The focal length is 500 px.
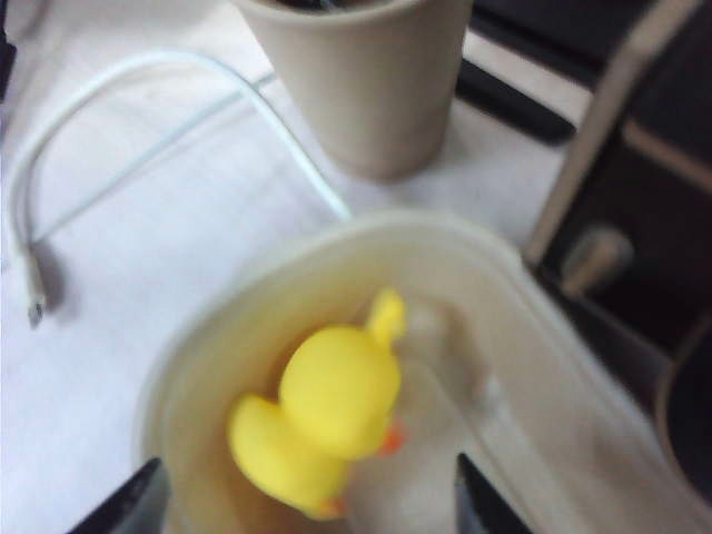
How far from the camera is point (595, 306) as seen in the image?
0.374 feet

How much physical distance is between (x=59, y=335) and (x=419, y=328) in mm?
139

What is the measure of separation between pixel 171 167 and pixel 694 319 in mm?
194

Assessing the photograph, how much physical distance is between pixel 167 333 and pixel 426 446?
0.103 meters

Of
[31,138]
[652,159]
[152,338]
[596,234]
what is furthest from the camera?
[31,138]

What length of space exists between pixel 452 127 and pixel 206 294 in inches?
4.57

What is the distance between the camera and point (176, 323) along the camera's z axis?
0.191m

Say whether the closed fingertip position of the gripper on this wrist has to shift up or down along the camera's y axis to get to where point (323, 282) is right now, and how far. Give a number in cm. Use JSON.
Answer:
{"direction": "up", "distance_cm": 3.2}

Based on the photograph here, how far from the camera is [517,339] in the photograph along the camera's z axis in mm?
133

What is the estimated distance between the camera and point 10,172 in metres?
0.226

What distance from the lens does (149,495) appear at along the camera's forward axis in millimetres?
89

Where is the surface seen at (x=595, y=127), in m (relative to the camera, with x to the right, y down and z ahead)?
(0.035, -0.021, 0.077)

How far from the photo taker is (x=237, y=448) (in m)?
0.132

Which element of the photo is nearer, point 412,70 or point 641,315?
point 641,315

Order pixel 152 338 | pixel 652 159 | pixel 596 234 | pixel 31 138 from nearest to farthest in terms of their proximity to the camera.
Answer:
pixel 652 159 < pixel 596 234 < pixel 152 338 < pixel 31 138

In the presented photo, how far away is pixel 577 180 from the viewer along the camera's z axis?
89 mm

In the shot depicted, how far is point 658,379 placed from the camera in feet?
0.365

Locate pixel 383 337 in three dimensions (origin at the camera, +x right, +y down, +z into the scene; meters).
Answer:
(0.006, 0.021, 0.144)

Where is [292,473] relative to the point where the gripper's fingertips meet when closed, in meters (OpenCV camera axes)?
(-0.009, 0.015, 0.032)

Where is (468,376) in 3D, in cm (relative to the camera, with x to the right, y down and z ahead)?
(3.4, 3.6, 16.4)

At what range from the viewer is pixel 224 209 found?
0.204 metres

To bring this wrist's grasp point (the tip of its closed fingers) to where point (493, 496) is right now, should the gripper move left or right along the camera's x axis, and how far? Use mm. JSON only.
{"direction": "right", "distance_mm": 31}

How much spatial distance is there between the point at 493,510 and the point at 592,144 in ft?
0.199

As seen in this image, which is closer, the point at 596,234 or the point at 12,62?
the point at 596,234

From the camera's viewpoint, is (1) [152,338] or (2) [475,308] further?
(1) [152,338]

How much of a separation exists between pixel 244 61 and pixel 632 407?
0.202 m

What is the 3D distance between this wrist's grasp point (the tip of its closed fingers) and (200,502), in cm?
5.1
